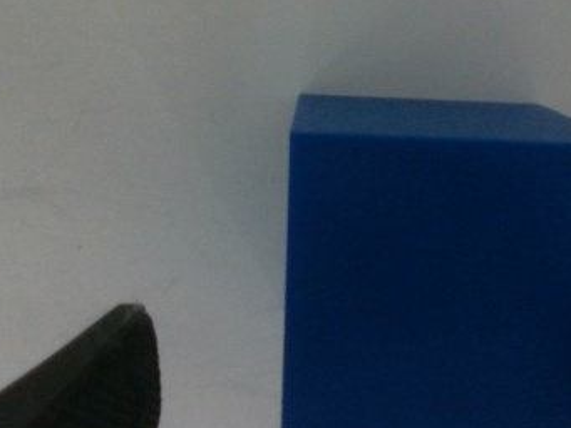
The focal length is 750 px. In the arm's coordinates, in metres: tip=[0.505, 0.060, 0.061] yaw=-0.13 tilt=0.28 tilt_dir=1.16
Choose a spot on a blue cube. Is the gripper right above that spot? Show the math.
Blue cube: at (457, 275)
Where the gripper would land: (383, 366)
Offset right in the image: about 0.011 m
Offset up in the image: about 0.016 m
Image right, in the arm's axes = (cos(yaw), sin(yaw)) = (cos(-0.13), sin(-0.13)) = (0.992, -0.130)
Image up, in the arm's axes = (-sin(yaw), cos(yaw)) = (0.130, 0.992)
Move = offset right * image right + offset up * image up = 0.011 * (0.992, -0.130) + 0.016 * (0.130, 0.992) = (0.013, 0.014) m
Goal = tip + move = (0.505, 0.060) + (0.013, 0.014) = (0.518, 0.074) m
Length of the move = sqrt(0.013^2 + 0.014^2) = 0.019 m
Lined up (within 0.02 m)? 0.019 < 0.02, so yes
